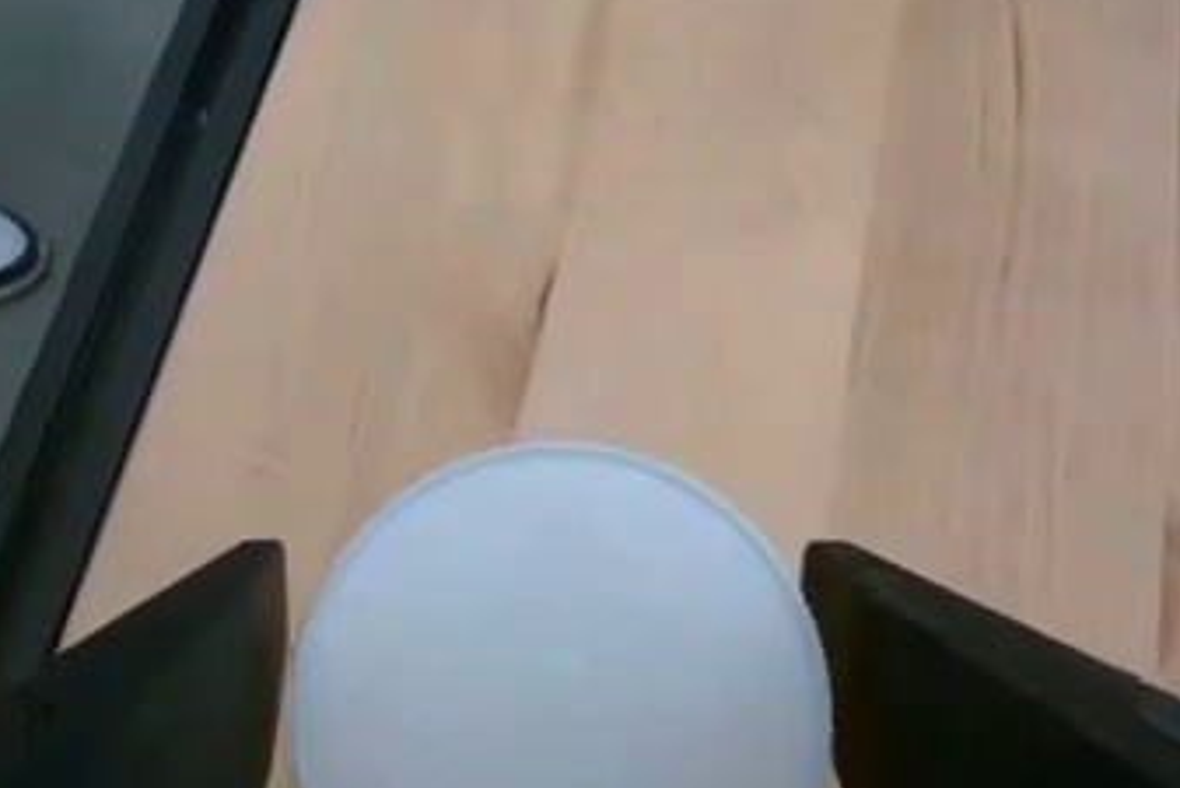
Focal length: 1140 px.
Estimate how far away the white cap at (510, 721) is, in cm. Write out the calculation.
Actual size: about 4.3 cm
Opposite edges: (295, 721), (828, 721)
Apparent size = 828 - 295 = 533 px
Distance from the camera = focal length * actual size / apparent size = 1140 * 4.3 / 533 = 9.2 cm
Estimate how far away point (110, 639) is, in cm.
7.9
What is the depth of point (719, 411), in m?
0.166
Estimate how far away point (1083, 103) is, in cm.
18.1
